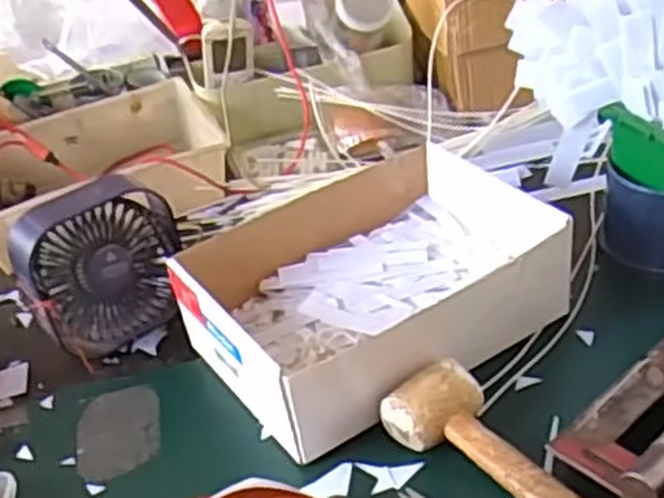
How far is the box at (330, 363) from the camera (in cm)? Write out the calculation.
Opposite edges: (234, 397), (559, 209)
Actual span ≈ 27.3 cm
Span in pixels = √((559 − 234)² + (397 − 209)²) = 375 px
Focal length ≈ 860 px
Distance = focal length × actual span / span in pixels = 860 × 27.3 / 375 = 62.6 cm
